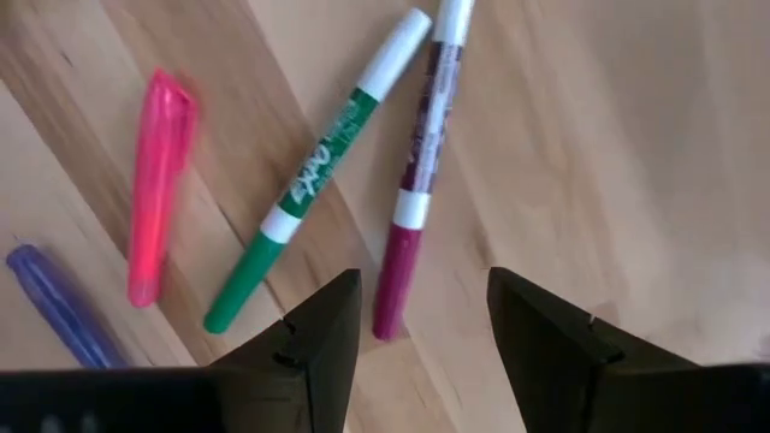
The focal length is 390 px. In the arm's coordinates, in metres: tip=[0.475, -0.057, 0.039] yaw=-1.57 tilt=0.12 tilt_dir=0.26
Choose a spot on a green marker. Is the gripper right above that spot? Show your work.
Green marker: at (315, 181)
Going straight down, the gripper lands at: (424, 244)
Offset right in the image ~ -0.038 m
Offset up in the image ~ 0.024 m
Image right, in the arm's axes = (cos(yaw), sin(yaw)) = (cos(-1.57), sin(-1.57)) = (0.001, -1.000)
Image up, in the arm's axes = (-sin(yaw), cos(yaw)) = (1.000, 0.001)
Move = offset right * image right + offset up * image up = -0.038 * (0.001, -1.000) + 0.024 * (1.000, 0.001) = (0.024, 0.038) m
Target = tip + move = (0.475, -0.057) + (0.024, 0.038) = (0.499, -0.019) m
Length of the move = sqrt(0.024**2 + 0.038**2) = 0.045 m
Lined up (within 0.02 m)? 0.045 >= 0.02, so no
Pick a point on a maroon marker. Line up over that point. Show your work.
Maroon marker: at (421, 170)
Going straight down, the gripper lands at: (424, 244)
Offset right in the image ~ -0.002 m
Offset up in the image ~ 0.028 m
Image right, in the arm's axes = (cos(yaw), sin(yaw)) = (cos(-1.57), sin(-1.57)) = (0.001, -1.000)
Image up, in the arm's axes = (-sin(yaw), cos(yaw)) = (1.000, 0.001)
Move = offset right * image right + offset up * image up = -0.002 * (0.001, -1.000) + 0.028 * (1.000, 0.001) = (0.028, 0.002) m
Target = tip + move = (0.475, -0.057) + (0.028, 0.002) = (0.503, -0.055) m
Length of the move = sqrt(0.028**2 + 0.002**2) = 0.028 m
Lined up already (within 0.02 m)? 0.028 >= 0.02, so no
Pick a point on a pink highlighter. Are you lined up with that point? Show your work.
Pink highlighter: at (158, 181)
Going straight down, the gripper lands at: (424, 244)
Offset right in the image ~ -0.093 m
Offset up in the image ~ 0.024 m
Image right, in the arm's axes = (cos(yaw), sin(yaw)) = (cos(-1.57), sin(-1.57)) = (0.001, -1.000)
Image up, in the arm's axes = (-sin(yaw), cos(yaw)) = (1.000, 0.001)
Move = offset right * image right + offset up * image up = -0.093 * (0.001, -1.000) + 0.024 * (1.000, 0.001) = (0.024, 0.093) m
Target = tip + move = (0.475, -0.057) + (0.024, 0.093) = (0.499, 0.036) m
Length of the move = sqrt(0.024**2 + 0.093**2) = 0.096 m
Lined up (within 0.02 m)? 0.096 >= 0.02, so no
